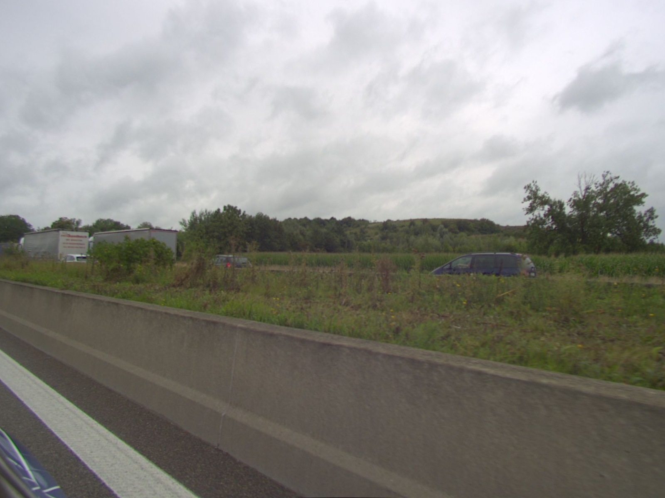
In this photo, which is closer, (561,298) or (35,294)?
(561,298)

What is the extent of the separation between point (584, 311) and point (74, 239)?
1781 inches

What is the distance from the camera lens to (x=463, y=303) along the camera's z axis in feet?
14.8

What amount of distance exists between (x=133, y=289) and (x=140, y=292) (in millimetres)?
976

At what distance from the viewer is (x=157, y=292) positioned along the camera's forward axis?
656 centimetres

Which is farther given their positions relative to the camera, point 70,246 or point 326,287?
point 70,246

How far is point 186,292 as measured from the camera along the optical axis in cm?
664

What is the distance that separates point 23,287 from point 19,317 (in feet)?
1.75

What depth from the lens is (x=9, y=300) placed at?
8514 millimetres

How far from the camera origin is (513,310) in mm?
3805

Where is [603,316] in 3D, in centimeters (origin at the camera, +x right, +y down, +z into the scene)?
(241, 58, 360)

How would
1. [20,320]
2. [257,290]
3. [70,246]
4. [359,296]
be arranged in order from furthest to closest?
[70,246] → [20,320] → [257,290] → [359,296]

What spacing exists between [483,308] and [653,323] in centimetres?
144

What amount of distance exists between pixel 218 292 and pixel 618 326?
5195 mm

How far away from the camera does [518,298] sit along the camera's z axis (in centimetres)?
435

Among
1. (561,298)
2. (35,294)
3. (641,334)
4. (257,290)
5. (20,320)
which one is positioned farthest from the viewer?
(20,320)

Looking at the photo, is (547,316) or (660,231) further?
(660,231)

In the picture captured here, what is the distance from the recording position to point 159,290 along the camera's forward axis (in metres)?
6.95

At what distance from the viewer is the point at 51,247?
42.3 meters

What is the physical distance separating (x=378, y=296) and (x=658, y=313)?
106 inches

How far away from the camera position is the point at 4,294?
8.99 metres

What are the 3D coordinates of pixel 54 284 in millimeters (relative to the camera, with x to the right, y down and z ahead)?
(-4917, 620, 7522)

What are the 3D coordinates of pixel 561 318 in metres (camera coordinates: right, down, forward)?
(1.96, 0.58, 3.49)
